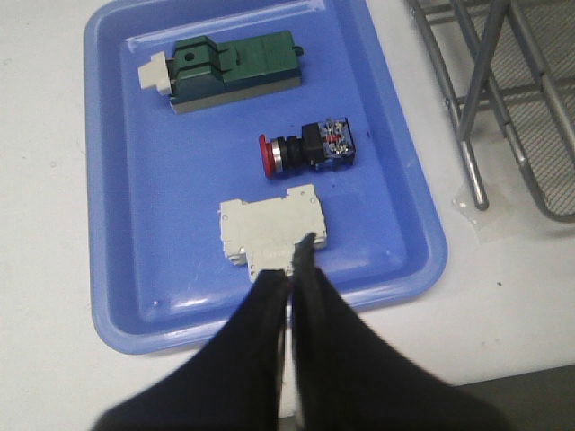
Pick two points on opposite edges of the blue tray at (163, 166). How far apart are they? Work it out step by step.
True size ≈ 26.7 cm
Edge pixels: (88, 178), (420, 167)
Size in the image = √((420 − 88)² + (178 − 167)²) = 332 px
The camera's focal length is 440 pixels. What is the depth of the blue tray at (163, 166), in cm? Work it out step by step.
Distance = focal length × true size / size in the image = 440 × 26.7 / 332 = 35.4 cm
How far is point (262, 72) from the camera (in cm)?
37.8
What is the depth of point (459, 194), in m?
0.360
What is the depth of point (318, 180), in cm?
36.9
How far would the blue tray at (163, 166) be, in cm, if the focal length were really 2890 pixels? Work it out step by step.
Distance = focal length × true size / size in the image = 2890 × 26.7 / 332 = 232.4 cm
